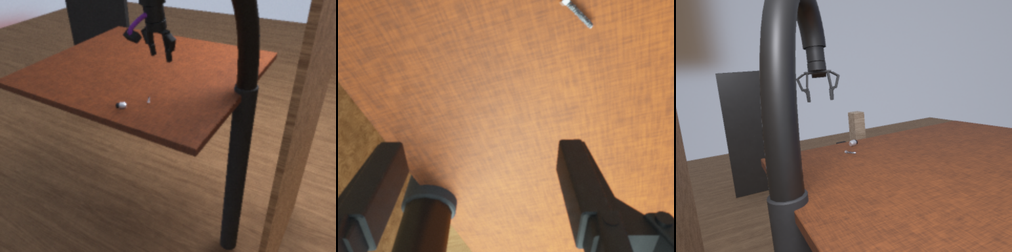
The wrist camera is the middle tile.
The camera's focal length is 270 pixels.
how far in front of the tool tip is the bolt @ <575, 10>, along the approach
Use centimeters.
The gripper's remaining advance to be level with the bolt @ <575, 10> is 18.4 centimeters.
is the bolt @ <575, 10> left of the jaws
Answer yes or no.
No
